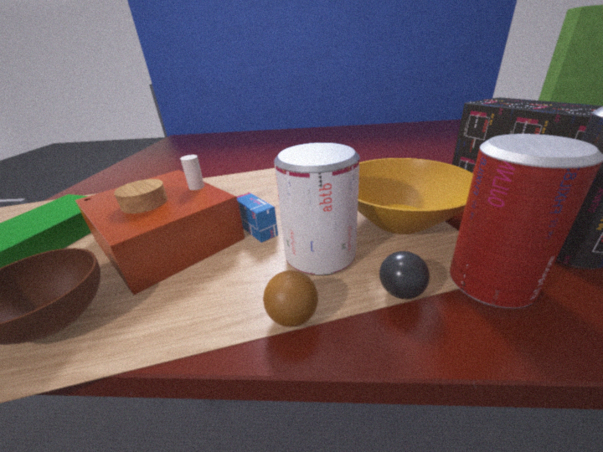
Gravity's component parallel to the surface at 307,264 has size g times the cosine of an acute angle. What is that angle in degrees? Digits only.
0
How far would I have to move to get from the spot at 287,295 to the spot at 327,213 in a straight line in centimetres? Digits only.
7.6
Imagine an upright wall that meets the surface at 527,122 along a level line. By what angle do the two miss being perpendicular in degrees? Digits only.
90
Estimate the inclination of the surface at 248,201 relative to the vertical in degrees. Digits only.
89
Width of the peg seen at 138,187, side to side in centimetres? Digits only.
4.7
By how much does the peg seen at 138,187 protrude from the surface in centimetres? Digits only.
1.9
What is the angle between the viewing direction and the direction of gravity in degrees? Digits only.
60
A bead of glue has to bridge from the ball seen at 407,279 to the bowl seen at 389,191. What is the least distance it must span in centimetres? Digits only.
3.9
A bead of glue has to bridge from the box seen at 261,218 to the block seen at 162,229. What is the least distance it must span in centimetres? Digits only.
0.9
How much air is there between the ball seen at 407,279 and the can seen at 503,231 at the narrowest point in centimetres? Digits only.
2.7
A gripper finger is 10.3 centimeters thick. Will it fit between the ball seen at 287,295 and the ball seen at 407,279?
No
